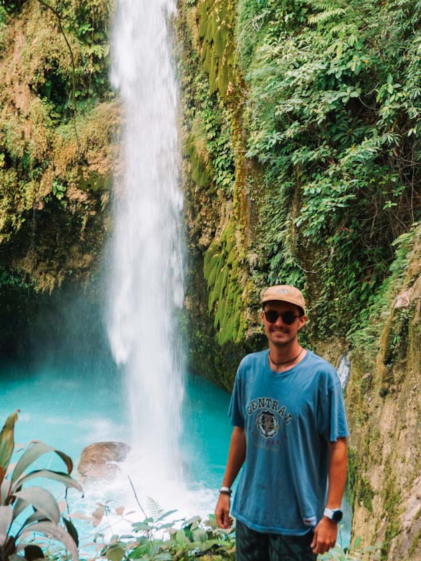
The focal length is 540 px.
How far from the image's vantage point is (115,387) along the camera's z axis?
38.1 feet

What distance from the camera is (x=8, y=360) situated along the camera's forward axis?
13.1 meters

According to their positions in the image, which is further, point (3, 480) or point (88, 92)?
point (88, 92)

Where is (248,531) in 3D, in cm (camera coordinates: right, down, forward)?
(15, 97, 218)

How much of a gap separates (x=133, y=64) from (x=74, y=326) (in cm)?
605

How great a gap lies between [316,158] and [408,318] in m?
2.49

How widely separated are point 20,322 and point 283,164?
837cm

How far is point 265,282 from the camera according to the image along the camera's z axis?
765 centimetres

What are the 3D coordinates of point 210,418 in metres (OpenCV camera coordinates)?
(0.00, 2.47, 10.02)

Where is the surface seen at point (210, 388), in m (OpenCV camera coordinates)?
(0.00, 2.13, 11.01)

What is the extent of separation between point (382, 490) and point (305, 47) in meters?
5.23

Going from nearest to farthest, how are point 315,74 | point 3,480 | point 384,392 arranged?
1. point 3,480
2. point 384,392
3. point 315,74

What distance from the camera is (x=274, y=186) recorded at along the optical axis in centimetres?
747

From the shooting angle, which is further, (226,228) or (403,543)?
(226,228)

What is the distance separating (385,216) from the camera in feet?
21.4

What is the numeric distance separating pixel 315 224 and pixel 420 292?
1.90 m

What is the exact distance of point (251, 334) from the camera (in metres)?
7.99

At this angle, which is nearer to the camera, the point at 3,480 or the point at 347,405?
the point at 3,480

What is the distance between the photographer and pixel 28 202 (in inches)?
414

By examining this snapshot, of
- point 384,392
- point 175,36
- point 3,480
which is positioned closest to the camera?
point 3,480

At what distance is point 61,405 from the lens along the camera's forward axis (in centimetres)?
1055

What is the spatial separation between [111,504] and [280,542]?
5198 millimetres

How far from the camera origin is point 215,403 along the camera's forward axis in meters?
10.7
